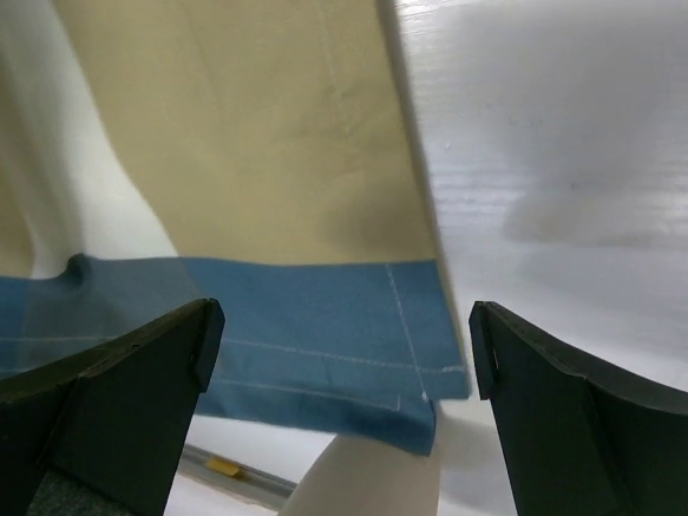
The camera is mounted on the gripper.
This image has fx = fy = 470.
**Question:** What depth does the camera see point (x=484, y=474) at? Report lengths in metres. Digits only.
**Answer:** 0.245

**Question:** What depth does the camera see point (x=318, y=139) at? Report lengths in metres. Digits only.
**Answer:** 0.172

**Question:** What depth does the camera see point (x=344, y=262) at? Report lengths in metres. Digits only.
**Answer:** 0.201

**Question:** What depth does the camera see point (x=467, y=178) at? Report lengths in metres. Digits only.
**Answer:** 0.154

